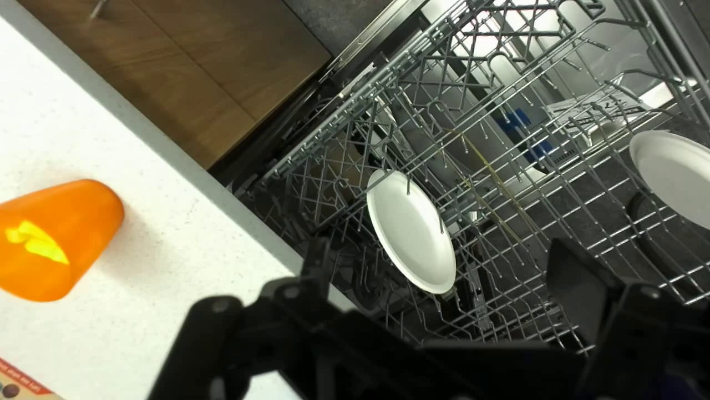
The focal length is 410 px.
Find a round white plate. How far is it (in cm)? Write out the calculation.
Pixel: (417, 246)
Edge pixels: (384, 179), (443, 292)
Apparent size = √((443 - 384)² + (292 - 179)²) = 127 px
Real size ≈ 16.1 cm
Depth = focal length · real size / apparent size = 410 · 16.1 / 127 = 52.0 cm
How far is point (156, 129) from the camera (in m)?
0.34
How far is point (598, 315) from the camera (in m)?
0.13
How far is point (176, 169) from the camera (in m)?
0.33
